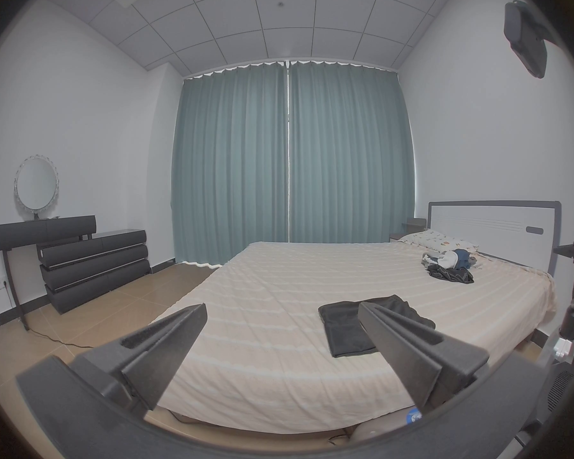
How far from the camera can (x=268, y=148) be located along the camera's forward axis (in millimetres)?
1893

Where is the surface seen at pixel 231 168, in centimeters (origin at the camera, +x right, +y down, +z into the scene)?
(-69.5, -76.1, 193.8)

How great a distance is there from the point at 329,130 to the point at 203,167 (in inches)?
66.43

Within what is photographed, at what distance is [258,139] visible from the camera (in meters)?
1.88

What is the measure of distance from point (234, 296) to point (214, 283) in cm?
14.3

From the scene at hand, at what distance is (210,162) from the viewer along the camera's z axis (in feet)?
6.36

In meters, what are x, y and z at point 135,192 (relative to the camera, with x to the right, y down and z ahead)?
(-1.823, -0.440, 1.518)

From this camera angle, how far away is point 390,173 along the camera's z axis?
73.19 inches

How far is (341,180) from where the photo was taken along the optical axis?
75.02 inches

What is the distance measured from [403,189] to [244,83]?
2597 millimetres

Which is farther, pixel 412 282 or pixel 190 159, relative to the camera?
pixel 190 159

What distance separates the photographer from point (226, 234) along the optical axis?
2.06 m

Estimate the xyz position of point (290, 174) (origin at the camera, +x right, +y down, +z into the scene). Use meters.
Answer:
(0.048, -0.653, 1.924)

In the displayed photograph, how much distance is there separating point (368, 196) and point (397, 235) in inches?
25.31

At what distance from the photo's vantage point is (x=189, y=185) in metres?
1.98

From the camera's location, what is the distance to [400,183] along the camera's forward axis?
1873 millimetres

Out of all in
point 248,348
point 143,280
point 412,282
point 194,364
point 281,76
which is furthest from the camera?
point 281,76

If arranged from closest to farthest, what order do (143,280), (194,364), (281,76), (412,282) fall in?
1. (194,364)
2. (412,282)
3. (143,280)
4. (281,76)

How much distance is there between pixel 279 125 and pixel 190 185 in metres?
1.40

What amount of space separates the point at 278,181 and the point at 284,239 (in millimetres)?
705

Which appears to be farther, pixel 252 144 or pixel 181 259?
pixel 181 259

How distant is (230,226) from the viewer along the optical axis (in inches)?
80.33

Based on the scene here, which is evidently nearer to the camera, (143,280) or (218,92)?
(143,280)
